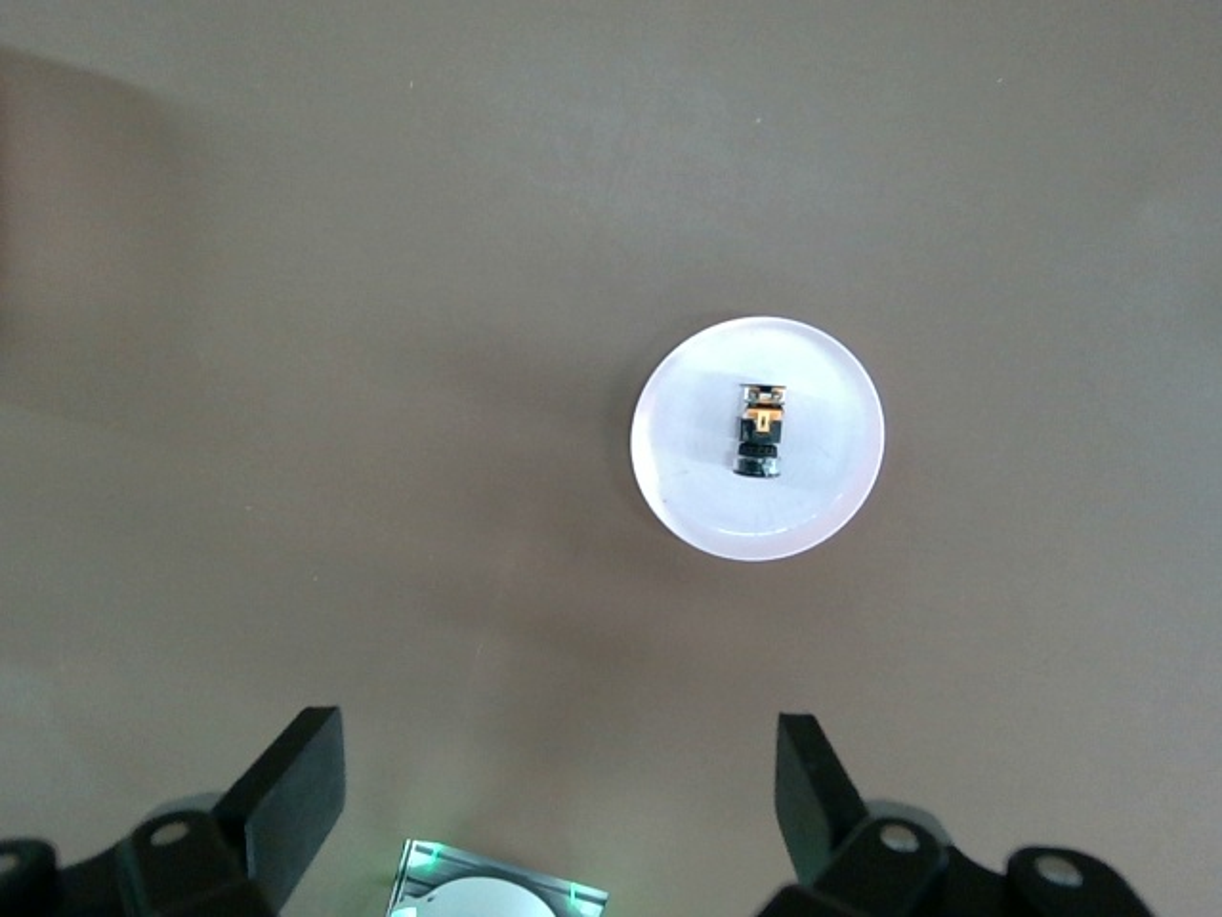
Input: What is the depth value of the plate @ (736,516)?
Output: 57.6 centimetres.
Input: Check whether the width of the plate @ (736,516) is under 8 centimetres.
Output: No.
